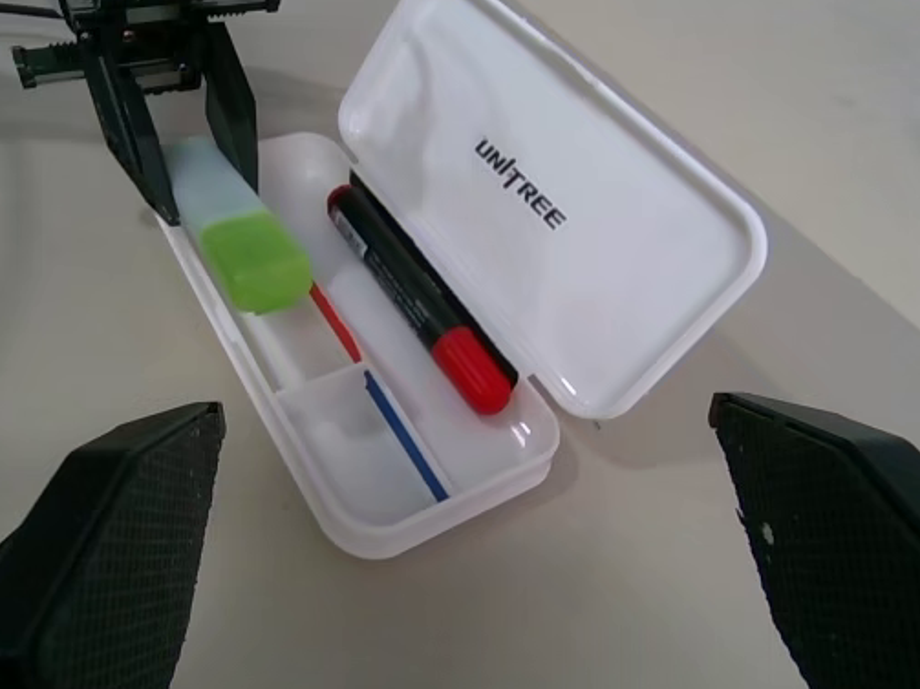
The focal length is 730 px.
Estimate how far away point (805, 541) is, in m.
0.078
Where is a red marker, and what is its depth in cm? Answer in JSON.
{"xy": [452, 344], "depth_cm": 27.4}
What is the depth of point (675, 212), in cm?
23.0
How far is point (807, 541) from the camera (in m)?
0.078
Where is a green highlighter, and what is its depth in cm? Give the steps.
Location: (253, 258)
Opposite edges: (198, 250), (262, 204)
Size in pixels = sqrt((262 - 198)^2 + (250 - 204)^2) = 79 px
Real size: about 3.0 cm
Depth = focal length * real size / size in pixels = 730 * 3.0 / 79 = 27.7 cm
